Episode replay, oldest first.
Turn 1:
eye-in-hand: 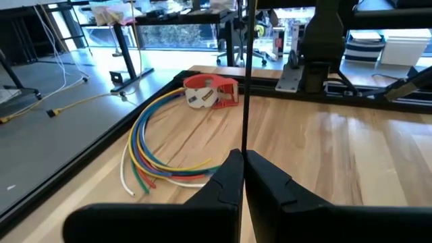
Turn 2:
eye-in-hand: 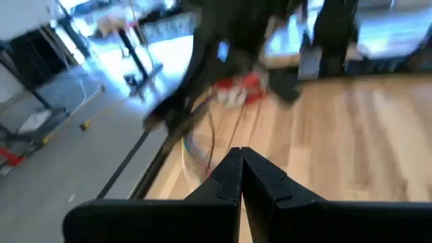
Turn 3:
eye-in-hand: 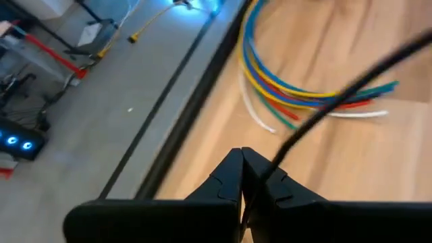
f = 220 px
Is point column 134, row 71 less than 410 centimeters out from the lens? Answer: Yep
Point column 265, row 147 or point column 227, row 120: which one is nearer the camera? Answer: Point column 265, row 147
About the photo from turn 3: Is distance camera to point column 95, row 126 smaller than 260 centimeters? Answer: Yep
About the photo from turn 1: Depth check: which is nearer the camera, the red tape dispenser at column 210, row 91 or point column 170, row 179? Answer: Point column 170, row 179
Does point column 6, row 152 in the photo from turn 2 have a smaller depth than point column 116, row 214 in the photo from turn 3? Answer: Nope
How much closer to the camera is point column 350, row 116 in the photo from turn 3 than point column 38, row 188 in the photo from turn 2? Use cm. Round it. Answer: 171 centimeters
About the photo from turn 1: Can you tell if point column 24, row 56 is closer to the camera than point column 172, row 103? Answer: Nope
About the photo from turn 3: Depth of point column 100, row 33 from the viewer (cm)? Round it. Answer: 275 centimeters
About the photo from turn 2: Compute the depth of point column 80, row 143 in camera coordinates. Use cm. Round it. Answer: 233 centimeters
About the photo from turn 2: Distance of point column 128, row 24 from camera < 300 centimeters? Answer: Yep
